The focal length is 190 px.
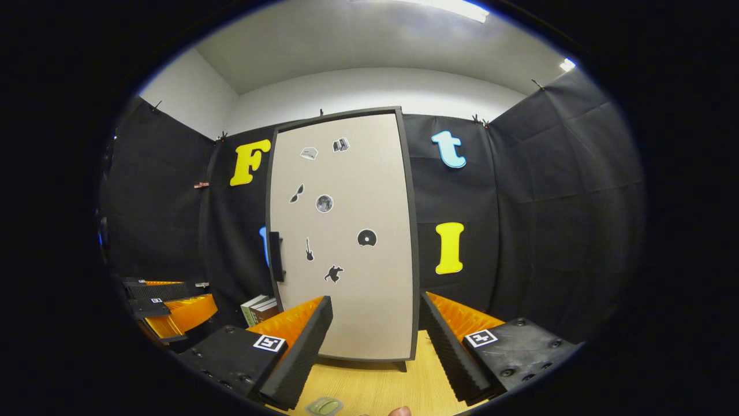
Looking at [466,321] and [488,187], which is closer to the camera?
[466,321]

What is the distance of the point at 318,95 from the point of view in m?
0.977

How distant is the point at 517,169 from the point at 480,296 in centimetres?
86.2

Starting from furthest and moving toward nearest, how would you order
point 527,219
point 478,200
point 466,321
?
point 478,200
point 527,219
point 466,321

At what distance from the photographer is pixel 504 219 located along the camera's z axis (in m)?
0.869

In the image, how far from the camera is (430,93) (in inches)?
40.79

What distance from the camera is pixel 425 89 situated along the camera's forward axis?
104.0 cm

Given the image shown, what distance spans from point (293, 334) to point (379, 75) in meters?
1.596

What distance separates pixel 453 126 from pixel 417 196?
1.942 feet

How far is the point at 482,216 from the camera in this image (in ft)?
2.997

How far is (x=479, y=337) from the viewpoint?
6.1cm

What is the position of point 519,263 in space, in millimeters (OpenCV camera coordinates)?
(794, 306, 715)

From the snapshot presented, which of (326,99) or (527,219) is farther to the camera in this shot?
(326,99)

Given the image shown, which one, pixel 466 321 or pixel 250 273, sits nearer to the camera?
pixel 466 321

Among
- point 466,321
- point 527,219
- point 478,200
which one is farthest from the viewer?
point 478,200

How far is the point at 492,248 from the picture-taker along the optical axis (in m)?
0.898

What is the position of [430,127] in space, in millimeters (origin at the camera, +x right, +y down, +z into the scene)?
(355, -569, 956)

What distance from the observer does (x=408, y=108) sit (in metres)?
1.010

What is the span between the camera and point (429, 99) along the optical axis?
1.027 m

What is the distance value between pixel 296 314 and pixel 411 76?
1.654 m

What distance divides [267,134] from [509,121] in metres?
1.368

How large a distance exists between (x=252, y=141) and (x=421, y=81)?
1.279 metres

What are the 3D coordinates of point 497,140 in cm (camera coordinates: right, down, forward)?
(78.4, -50.4, 86.9)
